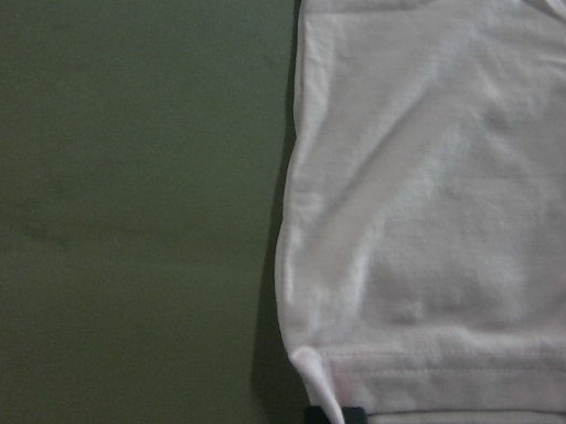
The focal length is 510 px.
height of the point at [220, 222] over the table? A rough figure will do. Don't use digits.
Zero inches
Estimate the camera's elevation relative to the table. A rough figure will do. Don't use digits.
Six inches
